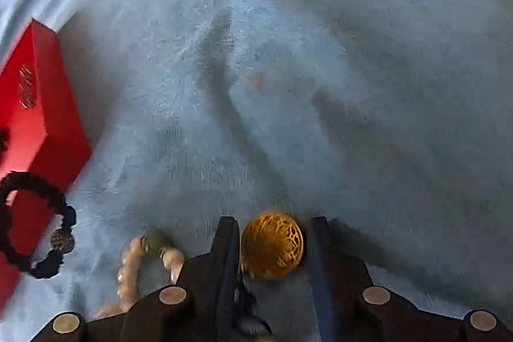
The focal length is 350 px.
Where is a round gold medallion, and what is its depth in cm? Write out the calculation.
Position in the image: (271, 239)
Endpoints: (272, 211), (272, 278)
Size in the image = 278 − 211 = 67 px
Real size ≈ 2.4 cm
Distance = focal length × real size / size in the image = 350 × 2.4 / 67 = 12.5 cm
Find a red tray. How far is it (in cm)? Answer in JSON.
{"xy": [31, 114], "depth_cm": 29.6}
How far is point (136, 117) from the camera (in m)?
0.195
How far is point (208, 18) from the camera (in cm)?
19.0
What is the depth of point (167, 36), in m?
0.207
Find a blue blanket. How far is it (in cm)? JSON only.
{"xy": [456, 64], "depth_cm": 11.0}
